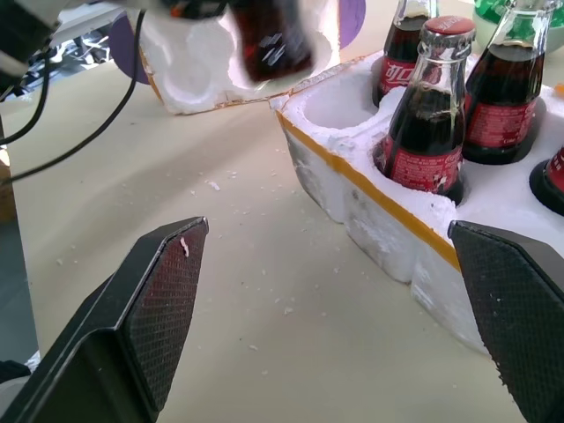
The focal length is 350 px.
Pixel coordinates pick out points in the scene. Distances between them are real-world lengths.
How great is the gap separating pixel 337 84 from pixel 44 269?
0.353m

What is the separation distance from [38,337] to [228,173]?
0.831 ft

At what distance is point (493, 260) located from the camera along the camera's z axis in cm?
8.0

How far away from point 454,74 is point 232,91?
0.350 metres

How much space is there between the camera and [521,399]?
0.069 m

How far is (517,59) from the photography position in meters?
0.217

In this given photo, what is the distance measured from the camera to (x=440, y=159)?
0.222 metres

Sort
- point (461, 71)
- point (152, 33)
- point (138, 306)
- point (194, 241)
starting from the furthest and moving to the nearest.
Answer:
1. point (152, 33)
2. point (461, 71)
3. point (194, 241)
4. point (138, 306)

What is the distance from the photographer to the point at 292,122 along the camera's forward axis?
280 millimetres

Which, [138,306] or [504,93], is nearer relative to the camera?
[138,306]

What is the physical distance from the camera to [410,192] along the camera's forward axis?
218 mm

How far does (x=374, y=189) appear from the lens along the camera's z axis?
22.7 cm

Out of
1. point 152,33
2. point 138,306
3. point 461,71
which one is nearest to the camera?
point 138,306

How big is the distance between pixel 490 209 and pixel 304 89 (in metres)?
0.177

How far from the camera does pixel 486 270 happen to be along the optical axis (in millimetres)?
83

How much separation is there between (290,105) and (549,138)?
0.192 meters

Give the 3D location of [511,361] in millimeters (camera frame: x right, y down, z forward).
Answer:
(50, 32, 73)

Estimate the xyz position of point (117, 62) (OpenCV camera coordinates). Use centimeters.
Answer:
(-21.7, -20.3, 47.0)

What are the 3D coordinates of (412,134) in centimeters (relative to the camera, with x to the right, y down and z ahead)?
(8.5, -4.8, 21.7)

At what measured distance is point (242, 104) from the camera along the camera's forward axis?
0.527m

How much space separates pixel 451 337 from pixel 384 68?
22.7 centimetres

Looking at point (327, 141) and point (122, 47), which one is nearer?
point (327, 141)
